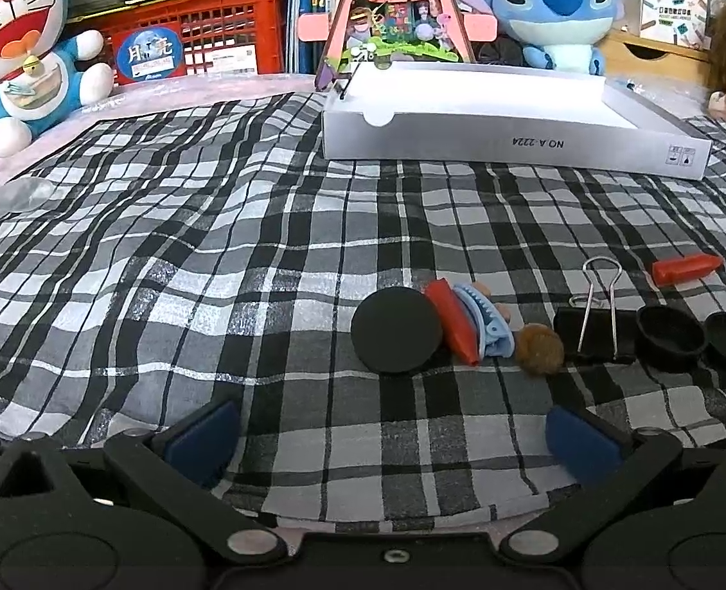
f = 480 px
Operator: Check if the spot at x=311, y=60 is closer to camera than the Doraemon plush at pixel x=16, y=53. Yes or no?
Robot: no
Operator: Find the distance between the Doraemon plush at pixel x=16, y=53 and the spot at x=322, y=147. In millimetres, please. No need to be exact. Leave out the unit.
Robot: 417
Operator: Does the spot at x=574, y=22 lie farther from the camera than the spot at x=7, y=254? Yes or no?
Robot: yes
